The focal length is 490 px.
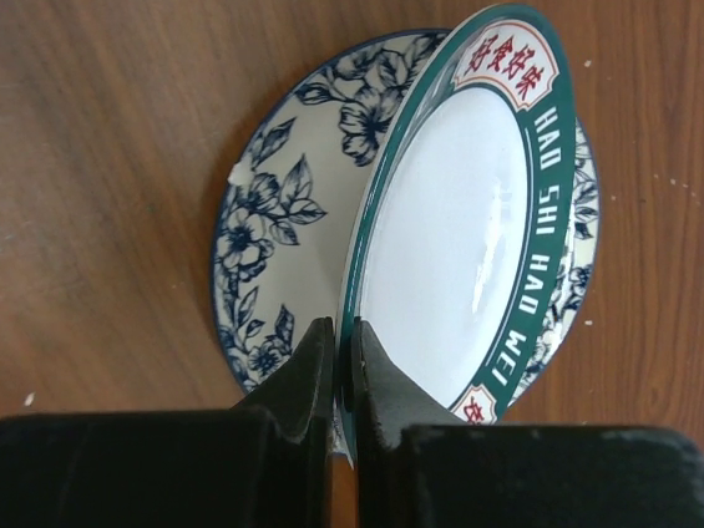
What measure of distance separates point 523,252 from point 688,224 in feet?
0.546

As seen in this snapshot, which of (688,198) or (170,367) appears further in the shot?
(688,198)

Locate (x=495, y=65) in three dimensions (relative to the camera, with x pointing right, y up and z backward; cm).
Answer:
(5.6, 7.8, -19.3)

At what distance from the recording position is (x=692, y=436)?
431 millimetres

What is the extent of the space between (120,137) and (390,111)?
0.116 metres

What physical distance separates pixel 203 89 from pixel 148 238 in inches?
2.64

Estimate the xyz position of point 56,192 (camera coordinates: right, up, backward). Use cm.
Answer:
(-11.7, 2.8, -19.1)

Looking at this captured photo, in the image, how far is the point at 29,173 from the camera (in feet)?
0.610

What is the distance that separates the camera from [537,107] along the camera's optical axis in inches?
9.04

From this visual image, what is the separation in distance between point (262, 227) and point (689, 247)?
0.319 m

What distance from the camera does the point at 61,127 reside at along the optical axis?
186mm

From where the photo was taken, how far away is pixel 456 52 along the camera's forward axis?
15.6cm

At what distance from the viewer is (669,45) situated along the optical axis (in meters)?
0.296

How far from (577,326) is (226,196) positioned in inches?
10.05

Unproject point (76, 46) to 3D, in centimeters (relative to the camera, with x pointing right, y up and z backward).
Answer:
(-10.3, 8.1, -18.1)

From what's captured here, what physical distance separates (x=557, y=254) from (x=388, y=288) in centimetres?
12.8

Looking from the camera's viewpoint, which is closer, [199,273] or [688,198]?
[199,273]

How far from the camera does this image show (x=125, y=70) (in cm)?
18.9

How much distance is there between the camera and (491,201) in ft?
0.817

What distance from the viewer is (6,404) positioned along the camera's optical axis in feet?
0.672

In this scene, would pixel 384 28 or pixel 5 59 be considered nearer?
pixel 5 59

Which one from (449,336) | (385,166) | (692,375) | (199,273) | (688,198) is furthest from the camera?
(692,375)

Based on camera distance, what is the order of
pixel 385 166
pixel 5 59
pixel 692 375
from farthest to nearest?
pixel 692 375, pixel 5 59, pixel 385 166
